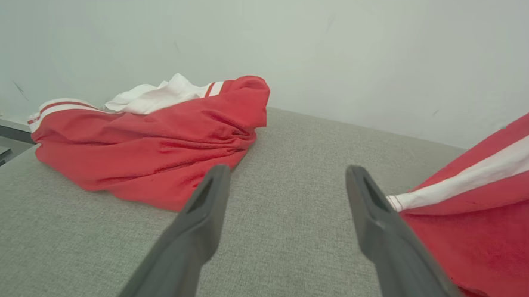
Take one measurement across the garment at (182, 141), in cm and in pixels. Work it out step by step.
Physical size: about 21.4 cm
Opposite edges: (53, 168), (265, 124)
Size in the image = sqrt((265 - 53)^2 + (168 - 124)^2) = 217 px
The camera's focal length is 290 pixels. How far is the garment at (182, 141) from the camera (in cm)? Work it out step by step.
Distance = focal length * physical size / size in the image = 290 * 21.4 / 217 = 28.6 cm
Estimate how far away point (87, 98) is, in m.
0.731
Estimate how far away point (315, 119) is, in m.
0.455
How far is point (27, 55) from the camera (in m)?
0.700
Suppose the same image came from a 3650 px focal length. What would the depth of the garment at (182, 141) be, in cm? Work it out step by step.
Distance = focal length * physical size / size in the image = 3650 * 21.4 / 217 = 360.0 cm
